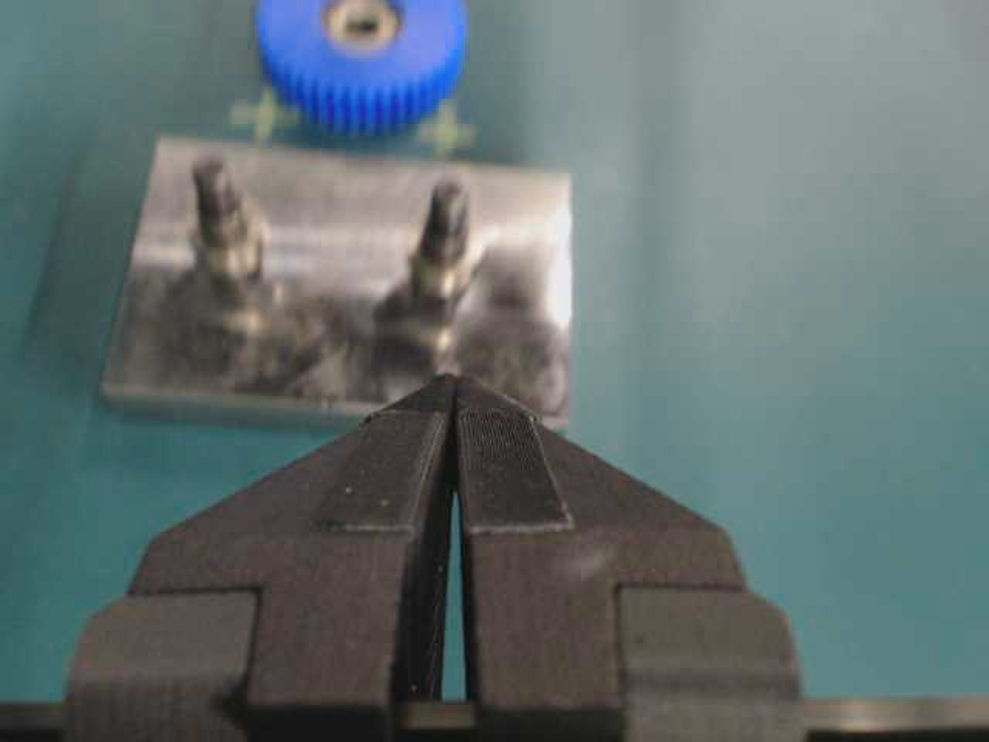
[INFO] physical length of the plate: 148 millimeters
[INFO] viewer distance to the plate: 330 millimeters
